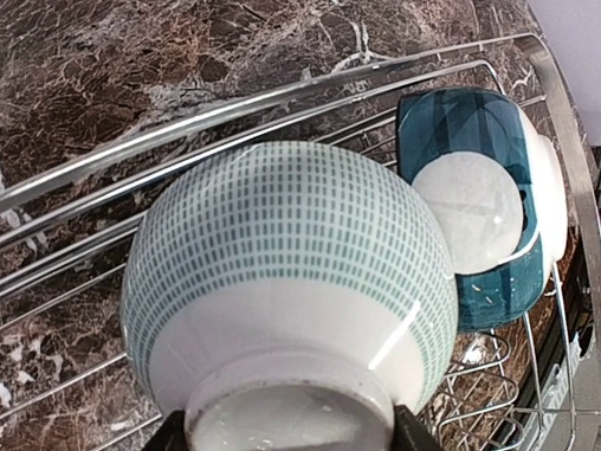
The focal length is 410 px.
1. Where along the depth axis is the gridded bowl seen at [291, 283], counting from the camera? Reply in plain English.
I'd say 3.4 inches.
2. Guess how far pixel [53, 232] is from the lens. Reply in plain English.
It's about 6.0 inches away.
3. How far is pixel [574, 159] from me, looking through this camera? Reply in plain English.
Pixel [574, 159] sits about 7.6 inches away.
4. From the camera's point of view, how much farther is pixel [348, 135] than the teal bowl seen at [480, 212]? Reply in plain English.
4.7 inches.
